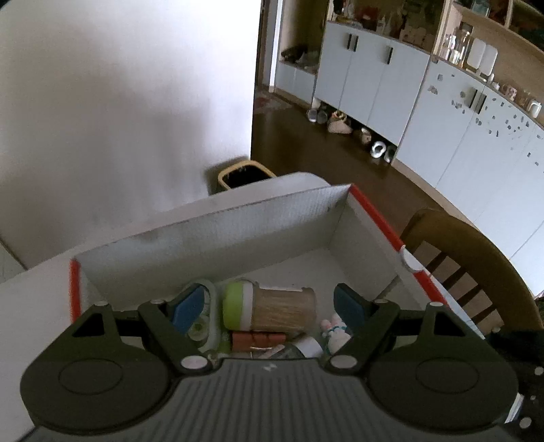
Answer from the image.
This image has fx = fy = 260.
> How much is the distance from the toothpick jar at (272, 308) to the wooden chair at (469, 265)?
38.4 centimeters
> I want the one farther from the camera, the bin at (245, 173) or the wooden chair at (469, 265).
the bin
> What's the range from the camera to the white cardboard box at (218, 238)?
22.1 centimeters
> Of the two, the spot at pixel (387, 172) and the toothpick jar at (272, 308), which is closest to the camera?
the toothpick jar at (272, 308)
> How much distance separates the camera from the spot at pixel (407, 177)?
172.1 centimeters
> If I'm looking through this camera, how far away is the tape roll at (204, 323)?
21.5 centimeters
